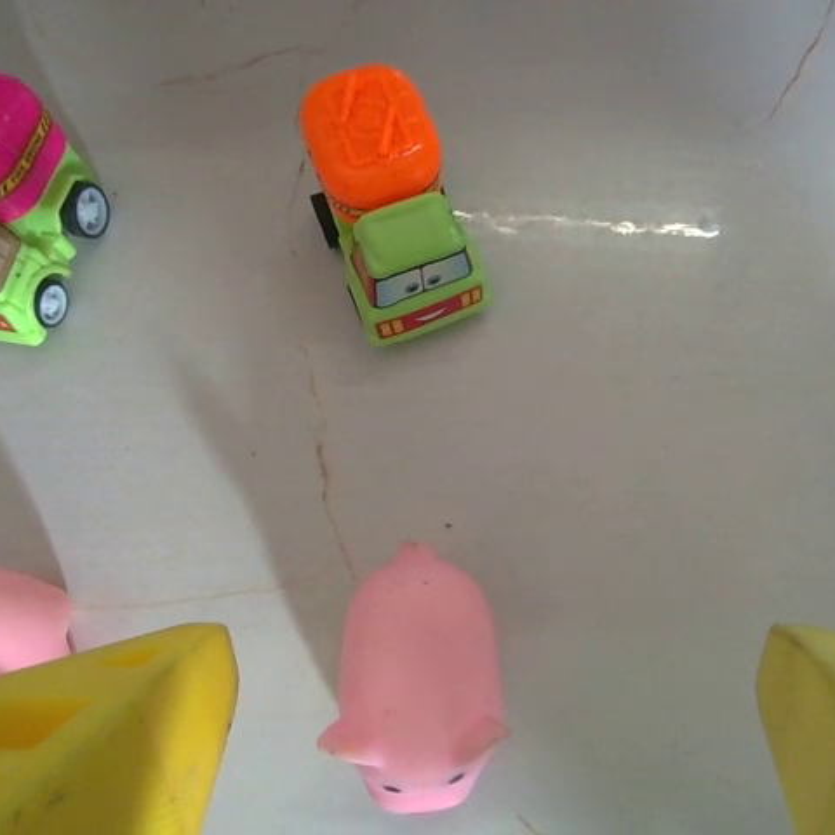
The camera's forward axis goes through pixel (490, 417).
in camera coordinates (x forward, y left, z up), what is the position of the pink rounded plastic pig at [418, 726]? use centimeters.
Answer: (11.7, 1.2, -5.3)
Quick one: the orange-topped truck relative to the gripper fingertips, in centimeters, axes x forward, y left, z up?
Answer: (4.4, 1.7, 6.3)
